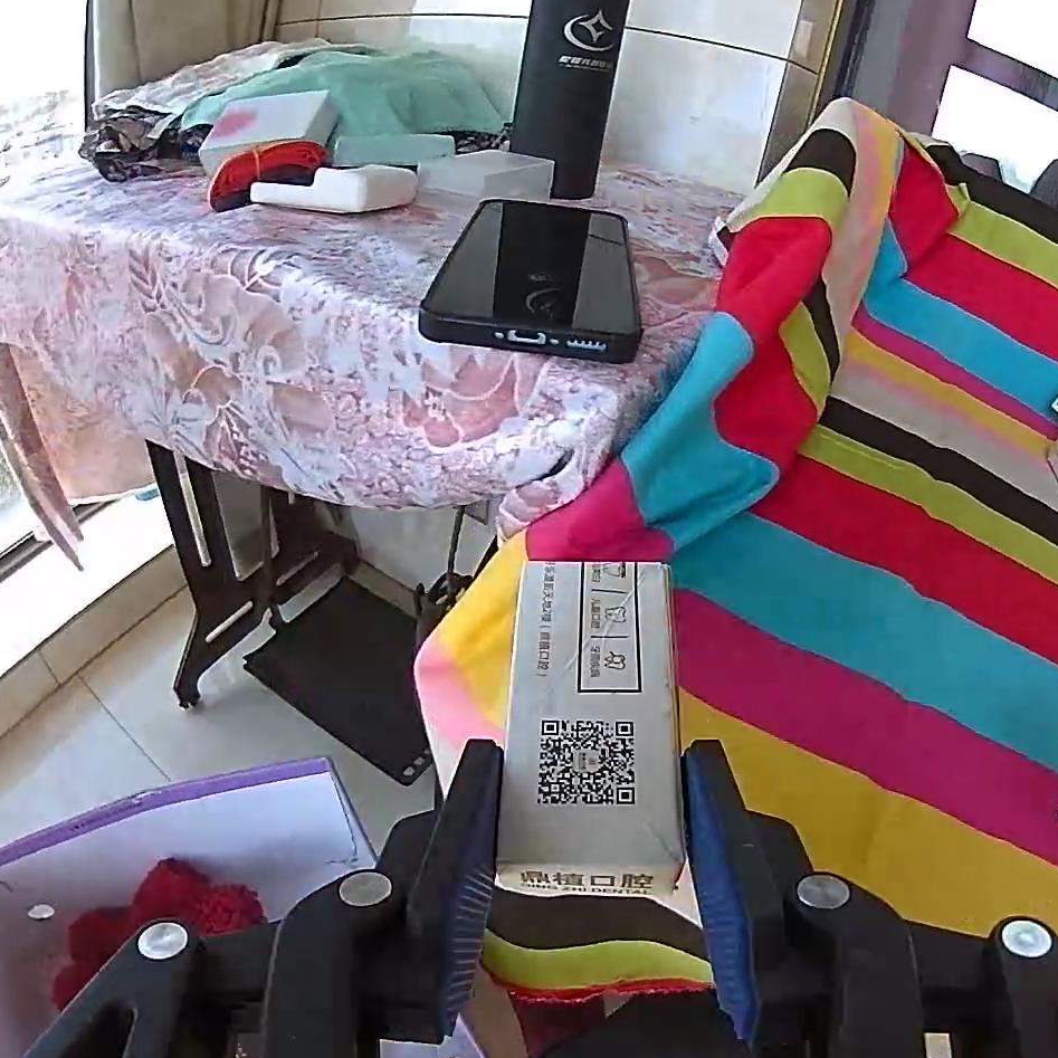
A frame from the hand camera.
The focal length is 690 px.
[INFO] width across the grey toothpaste box (cm): 3.0
[INFO] shallower of the grey toothpaste box and the striped table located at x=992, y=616: grey toothpaste box
